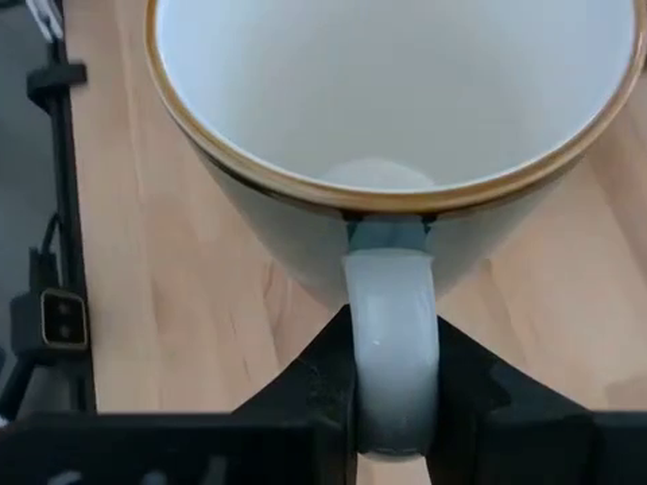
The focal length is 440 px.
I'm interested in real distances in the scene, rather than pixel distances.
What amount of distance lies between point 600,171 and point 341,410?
38.8 centimetres

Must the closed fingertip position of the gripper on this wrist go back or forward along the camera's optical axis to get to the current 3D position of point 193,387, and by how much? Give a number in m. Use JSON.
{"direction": "forward", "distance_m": 0.243}

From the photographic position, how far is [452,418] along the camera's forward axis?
71 mm

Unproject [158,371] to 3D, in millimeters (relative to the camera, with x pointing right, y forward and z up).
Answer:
(-132, 358, -104)

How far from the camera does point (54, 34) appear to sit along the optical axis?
0.48 metres

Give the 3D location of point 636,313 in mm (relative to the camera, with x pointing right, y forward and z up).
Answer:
(245, 324, -55)

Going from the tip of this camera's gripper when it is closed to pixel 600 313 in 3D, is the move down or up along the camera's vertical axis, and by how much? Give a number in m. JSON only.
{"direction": "down", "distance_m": 0.036}

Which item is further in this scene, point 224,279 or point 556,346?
point 224,279

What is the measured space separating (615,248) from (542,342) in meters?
0.10

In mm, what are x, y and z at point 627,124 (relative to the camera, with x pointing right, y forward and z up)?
(268, 367, 104)

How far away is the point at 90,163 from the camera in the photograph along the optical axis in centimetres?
42.7

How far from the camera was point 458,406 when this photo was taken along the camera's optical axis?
2.64 inches

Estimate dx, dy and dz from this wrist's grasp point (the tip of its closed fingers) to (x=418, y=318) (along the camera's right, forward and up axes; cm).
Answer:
(-0.1, -3.3, 0.6)

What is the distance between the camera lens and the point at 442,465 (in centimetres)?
7.6

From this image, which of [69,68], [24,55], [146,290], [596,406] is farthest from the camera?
[24,55]

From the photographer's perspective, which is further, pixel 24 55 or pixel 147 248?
pixel 24 55

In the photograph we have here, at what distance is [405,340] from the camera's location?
74 millimetres

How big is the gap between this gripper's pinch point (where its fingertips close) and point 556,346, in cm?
27.8

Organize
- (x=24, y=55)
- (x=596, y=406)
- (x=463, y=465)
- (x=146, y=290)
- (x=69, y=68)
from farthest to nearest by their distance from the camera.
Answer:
1. (x=24, y=55)
2. (x=69, y=68)
3. (x=146, y=290)
4. (x=596, y=406)
5. (x=463, y=465)

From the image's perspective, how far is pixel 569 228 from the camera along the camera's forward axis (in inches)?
13.71

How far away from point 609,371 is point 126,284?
39.6cm

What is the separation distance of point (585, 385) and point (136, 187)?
1.354 ft

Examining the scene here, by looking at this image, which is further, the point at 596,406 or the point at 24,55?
the point at 24,55

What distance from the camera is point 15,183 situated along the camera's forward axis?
139.5 centimetres

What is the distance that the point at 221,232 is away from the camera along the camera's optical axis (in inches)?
15.28

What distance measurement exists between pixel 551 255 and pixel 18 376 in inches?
50.42

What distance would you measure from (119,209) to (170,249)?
67 mm
